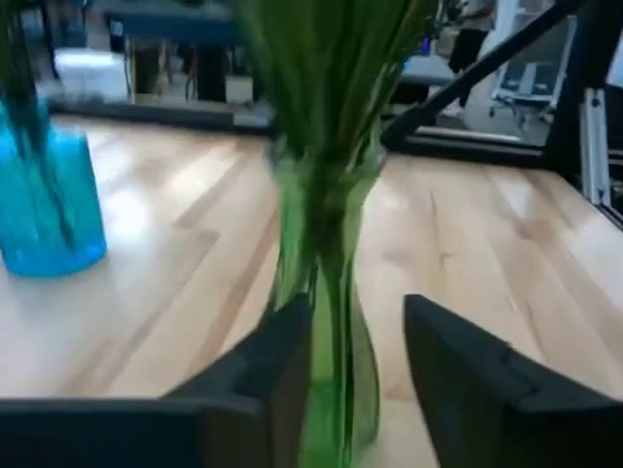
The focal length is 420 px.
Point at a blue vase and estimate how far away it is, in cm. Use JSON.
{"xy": [27, 156], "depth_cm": 24.0}
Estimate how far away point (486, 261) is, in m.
0.33
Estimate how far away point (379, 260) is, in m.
0.32
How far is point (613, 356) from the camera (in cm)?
24.4
